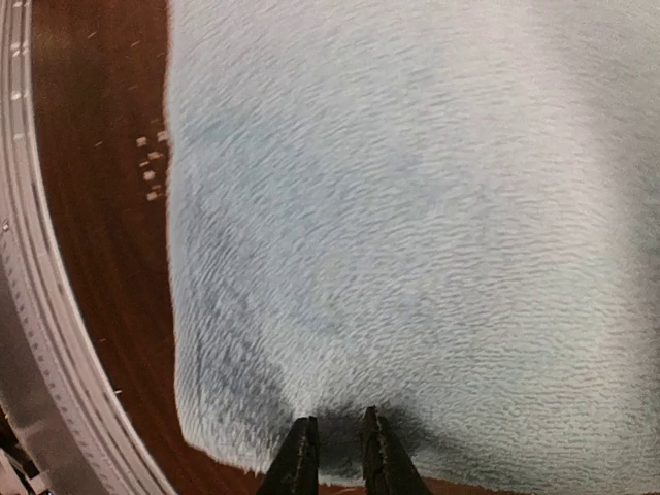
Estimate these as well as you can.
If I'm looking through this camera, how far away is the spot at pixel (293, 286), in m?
about 0.103 meters
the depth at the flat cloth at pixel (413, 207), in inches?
about 3.5 inches
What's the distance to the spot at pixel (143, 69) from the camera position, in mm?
about 118 millimeters
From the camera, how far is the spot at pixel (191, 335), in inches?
about 4.8 inches
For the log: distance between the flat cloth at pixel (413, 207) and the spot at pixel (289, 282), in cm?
about 4.2 centimeters
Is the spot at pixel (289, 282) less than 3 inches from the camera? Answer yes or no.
no
